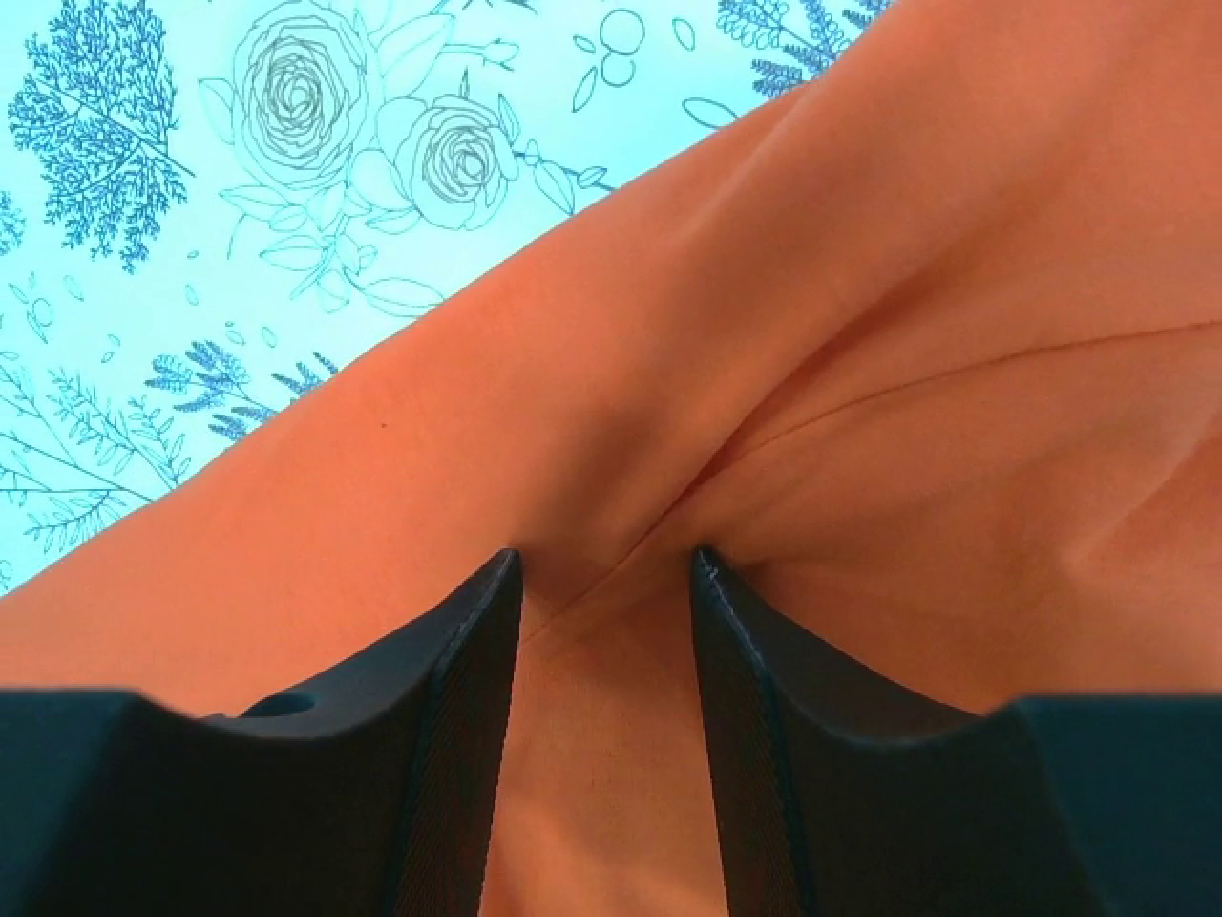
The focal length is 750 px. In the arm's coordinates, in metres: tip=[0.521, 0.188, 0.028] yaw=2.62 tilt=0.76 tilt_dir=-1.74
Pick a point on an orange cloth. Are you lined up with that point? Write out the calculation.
Orange cloth: pixel (884, 348)
Going straight down, the gripper lands at: (604, 563)
Gap right in the image ≈ 0.050 m
Gap up in the image ≈ 0.043 m
Image right, in the arm's axes = (cos(yaw), sin(yaw)) = (cos(2.62), sin(2.62)) = (-0.867, 0.498)
Image up, in the arm's axes = (-sin(yaw), cos(yaw)) = (-0.498, -0.867)
Move = gap right · image right + gap up · image up = 0.050 · (-0.867, 0.498) + 0.043 · (-0.498, -0.867) = (-0.065, -0.012) m
Goal = tip + move = (0.521, 0.188) + (-0.065, -0.012) = (0.456, 0.176) m
Distance to move = √((-0.065)² + (-0.012)²) = 0.066 m
Lined up (within 0.02 m)? 0.066 ≥ 0.02, so no
